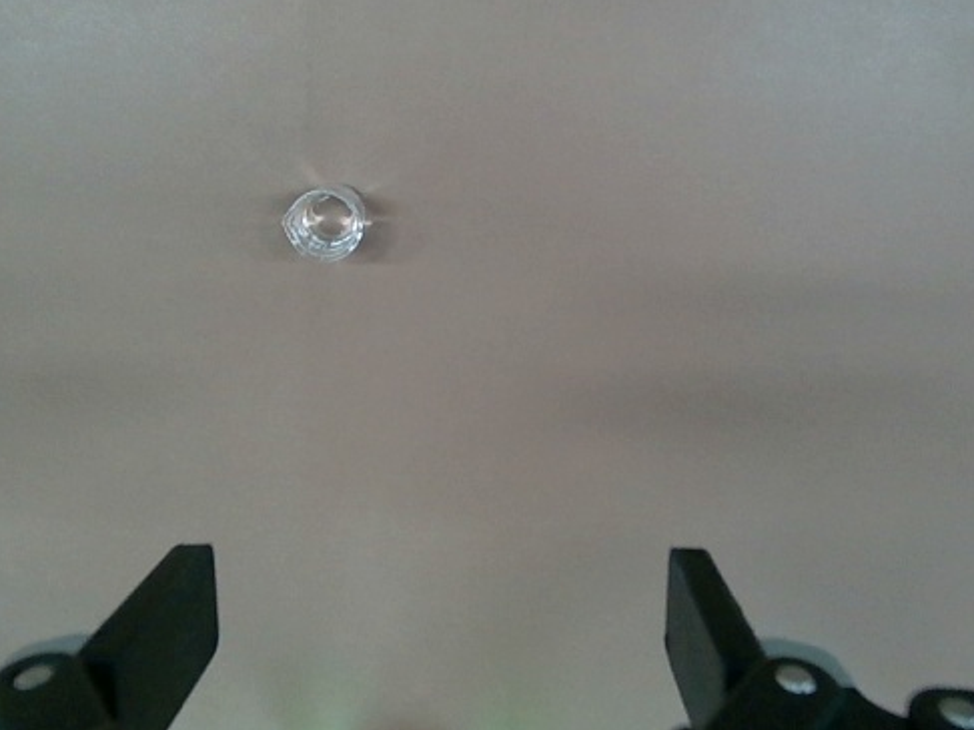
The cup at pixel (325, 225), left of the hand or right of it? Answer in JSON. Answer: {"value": "left"}
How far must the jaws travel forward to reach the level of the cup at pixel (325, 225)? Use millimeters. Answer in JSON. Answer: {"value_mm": 415}
